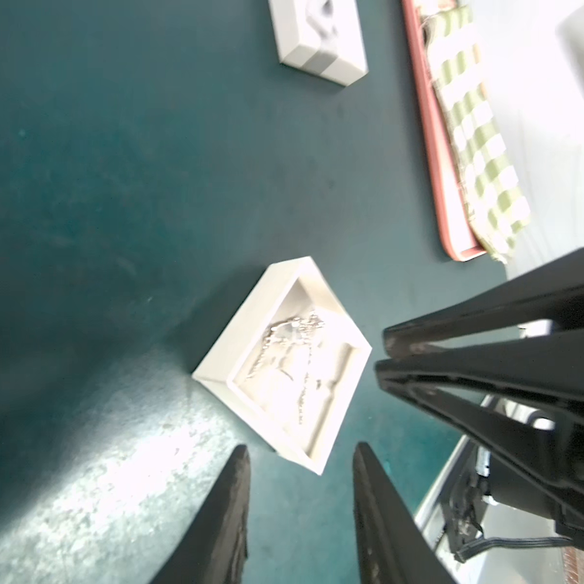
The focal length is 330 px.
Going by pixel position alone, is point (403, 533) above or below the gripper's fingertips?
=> below
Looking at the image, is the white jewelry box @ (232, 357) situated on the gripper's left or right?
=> left
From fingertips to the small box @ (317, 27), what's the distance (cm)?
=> 22.9
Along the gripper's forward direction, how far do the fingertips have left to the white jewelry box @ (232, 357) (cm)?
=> 5.3
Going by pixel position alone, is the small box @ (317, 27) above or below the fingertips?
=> above
